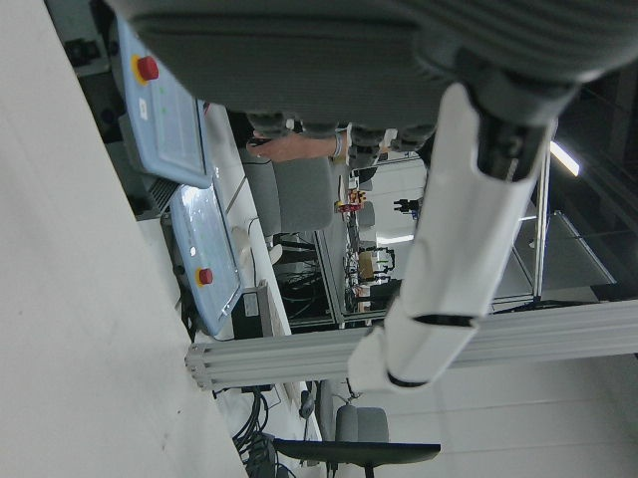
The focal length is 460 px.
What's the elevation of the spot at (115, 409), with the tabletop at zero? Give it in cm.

Its height is 0.0 cm.

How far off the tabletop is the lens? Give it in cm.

The camera is at 31.3 cm.

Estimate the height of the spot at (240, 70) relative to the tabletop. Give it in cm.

It's 28.3 cm up.

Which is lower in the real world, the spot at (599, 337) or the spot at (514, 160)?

It's the spot at (514, 160).

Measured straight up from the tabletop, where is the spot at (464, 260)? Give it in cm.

Its height is 33.4 cm.

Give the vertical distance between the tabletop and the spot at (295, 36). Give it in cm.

It's 29.7 cm up.

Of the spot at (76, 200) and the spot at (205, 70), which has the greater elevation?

It's the spot at (205, 70).

